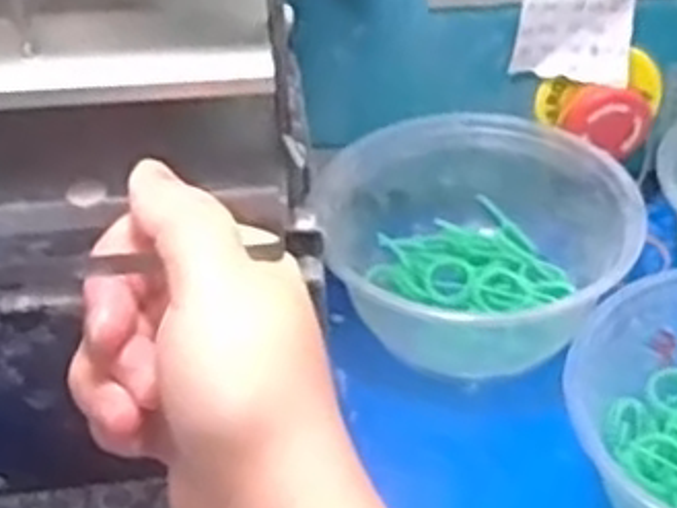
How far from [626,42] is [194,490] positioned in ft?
1.02

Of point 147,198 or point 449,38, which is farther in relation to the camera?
point 449,38

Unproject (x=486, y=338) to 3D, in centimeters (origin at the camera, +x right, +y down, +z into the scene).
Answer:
(6.2, 3.5, 50.1)

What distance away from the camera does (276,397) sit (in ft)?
1.01

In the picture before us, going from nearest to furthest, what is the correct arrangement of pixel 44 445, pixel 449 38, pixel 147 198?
1. pixel 147 198
2. pixel 44 445
3. pixel 449 38

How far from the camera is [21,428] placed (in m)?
0.42

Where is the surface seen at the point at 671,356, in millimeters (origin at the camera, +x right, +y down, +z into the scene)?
(135, 42, 479)

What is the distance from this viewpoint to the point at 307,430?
1.009ft

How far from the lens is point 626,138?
0.54 metres

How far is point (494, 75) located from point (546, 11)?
37 millimetres

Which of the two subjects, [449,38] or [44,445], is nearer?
[44,445]

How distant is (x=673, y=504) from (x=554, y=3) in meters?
0.23

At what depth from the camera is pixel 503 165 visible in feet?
1.80

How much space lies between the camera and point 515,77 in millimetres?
538

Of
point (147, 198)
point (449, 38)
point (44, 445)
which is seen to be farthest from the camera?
point (449, 38)

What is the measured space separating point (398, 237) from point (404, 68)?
7.6 cm

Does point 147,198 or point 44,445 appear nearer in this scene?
point 147,198

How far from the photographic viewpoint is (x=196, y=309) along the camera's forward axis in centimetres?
31.2

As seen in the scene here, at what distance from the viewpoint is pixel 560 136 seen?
0.55 meters

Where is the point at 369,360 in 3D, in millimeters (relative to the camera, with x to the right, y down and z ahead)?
(13, 46, 516)

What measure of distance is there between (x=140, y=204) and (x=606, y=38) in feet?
0.89

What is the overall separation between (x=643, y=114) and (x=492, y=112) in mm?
67

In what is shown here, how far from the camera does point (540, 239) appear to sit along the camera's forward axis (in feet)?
1.79
